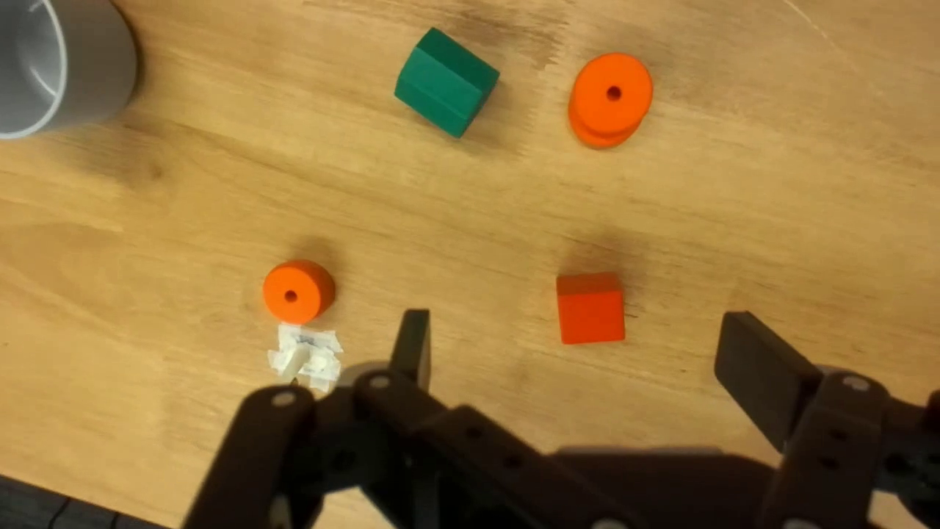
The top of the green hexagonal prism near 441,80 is four centimetres above the table.
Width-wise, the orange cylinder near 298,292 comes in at four centimetres.
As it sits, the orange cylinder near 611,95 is two centimetres tall.
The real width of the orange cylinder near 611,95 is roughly four centimetres.
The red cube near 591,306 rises three centimetres from the table.
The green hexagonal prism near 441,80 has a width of four centimetres.
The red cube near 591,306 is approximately three centimetres in width.
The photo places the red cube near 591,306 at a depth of twenty-seven centimetres.
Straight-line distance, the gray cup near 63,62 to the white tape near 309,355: twenty centimetres.
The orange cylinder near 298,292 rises two centimetres from the table.
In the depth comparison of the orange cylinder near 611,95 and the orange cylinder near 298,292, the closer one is the orange cylinder near 611,95.
